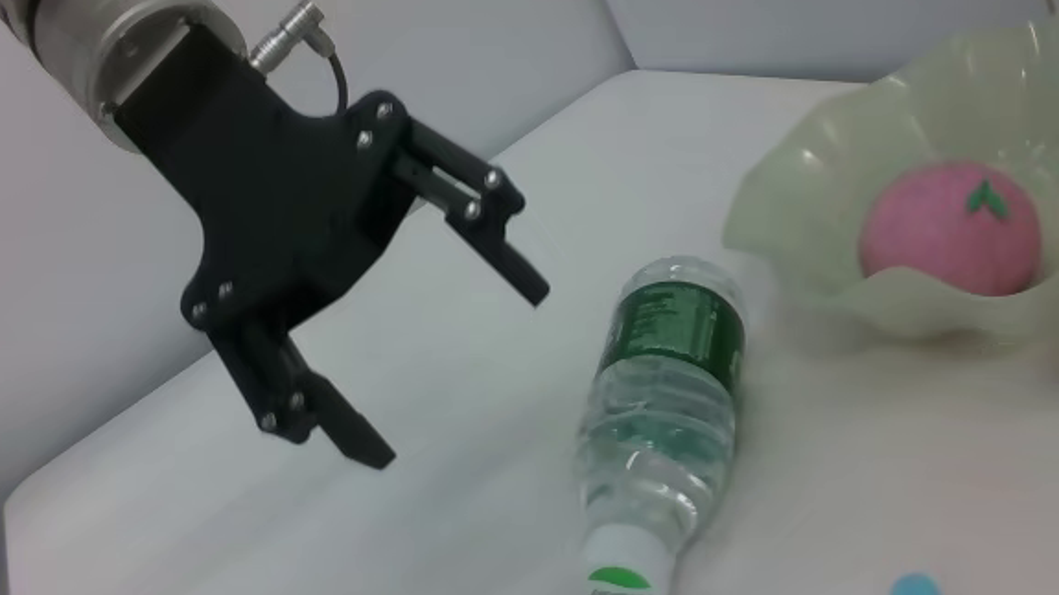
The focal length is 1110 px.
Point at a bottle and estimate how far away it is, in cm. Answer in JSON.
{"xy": [656, 443], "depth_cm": 40.8}
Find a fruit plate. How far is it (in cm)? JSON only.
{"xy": [978, 98], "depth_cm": 53.0}
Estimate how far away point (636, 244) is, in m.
0.660
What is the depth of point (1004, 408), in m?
0.407
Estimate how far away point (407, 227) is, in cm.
87.5
